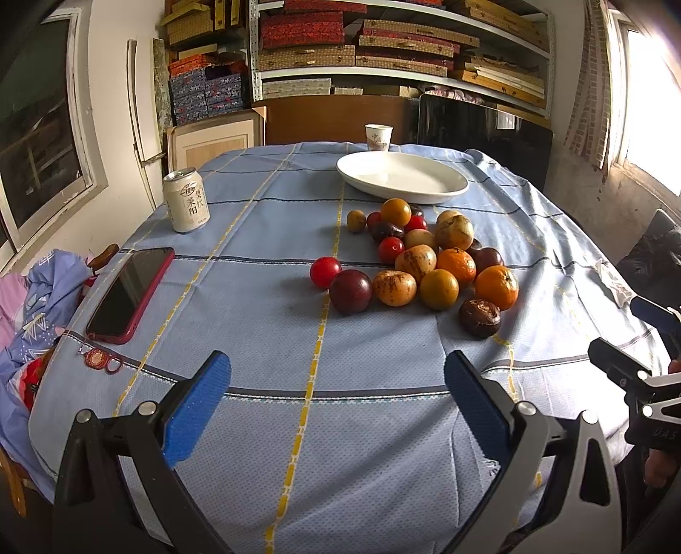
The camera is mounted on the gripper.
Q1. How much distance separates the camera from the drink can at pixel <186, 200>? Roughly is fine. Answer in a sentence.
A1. From the viewpoint of this photo, the drink can at pixel <186, 200> is 32 cm away.

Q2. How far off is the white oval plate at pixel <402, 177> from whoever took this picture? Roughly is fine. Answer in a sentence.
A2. From where the picture was taken, the white oval plate at pixel <402, 177> is about 52 cm away.

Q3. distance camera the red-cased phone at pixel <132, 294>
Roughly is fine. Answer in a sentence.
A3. The estimated depth of the red-cased phone at pixel <132, 294> from the camera is 24 cm.

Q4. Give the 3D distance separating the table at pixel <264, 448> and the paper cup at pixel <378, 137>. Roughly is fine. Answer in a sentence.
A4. As the crow flies, the table at pixel <264, 448> to the paper cup at pixel <378, 137> is 69 cm.

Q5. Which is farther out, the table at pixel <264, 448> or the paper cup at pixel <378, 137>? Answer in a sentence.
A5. Between the table at pixel <264, 448> and the paper cup at pixel <378, 137>, the greater distance from the camera belongs to the paper cup.

